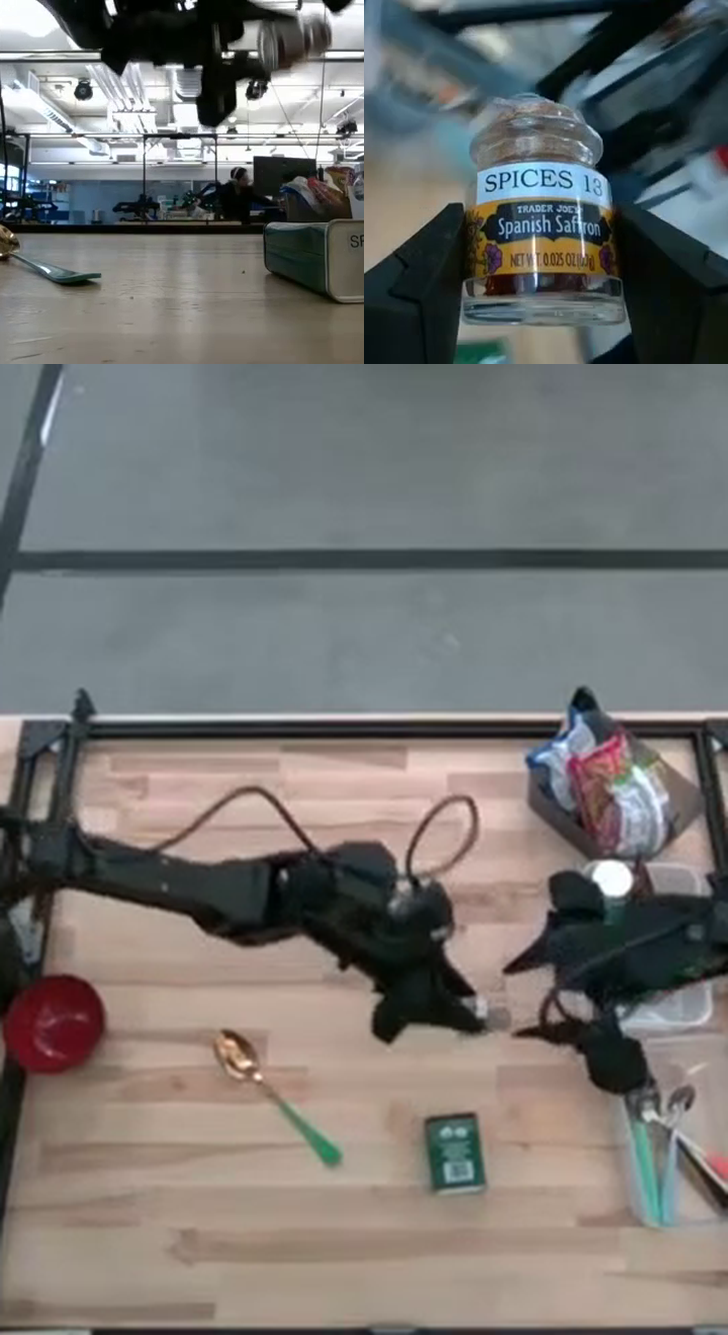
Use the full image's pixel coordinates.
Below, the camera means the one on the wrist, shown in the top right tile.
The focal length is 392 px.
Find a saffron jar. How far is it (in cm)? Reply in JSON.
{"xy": [538, 219], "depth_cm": 8.6}
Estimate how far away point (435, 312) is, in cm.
7.1
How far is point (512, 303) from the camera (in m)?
0.083
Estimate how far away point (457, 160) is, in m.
0.391
